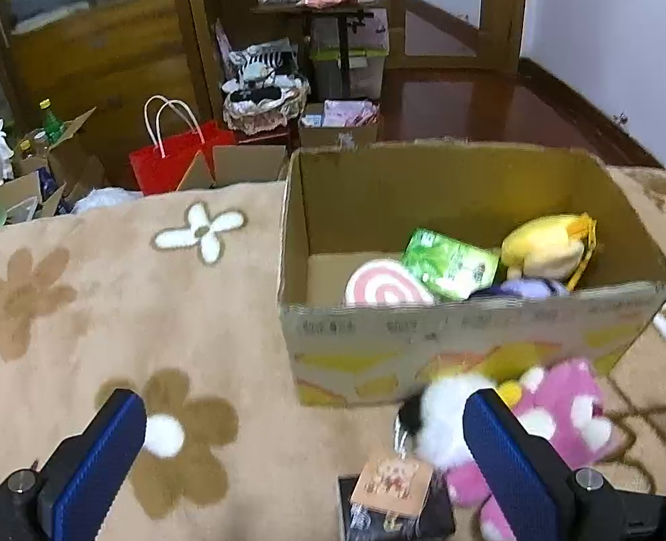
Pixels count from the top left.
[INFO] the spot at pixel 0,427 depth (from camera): 24 centimetres.
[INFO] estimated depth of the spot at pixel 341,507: 20 centimetres.
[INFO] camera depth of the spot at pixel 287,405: 27 centimetres.
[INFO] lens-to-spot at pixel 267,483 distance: 23 centimetres.
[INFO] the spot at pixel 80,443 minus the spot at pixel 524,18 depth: -161 centimetres.
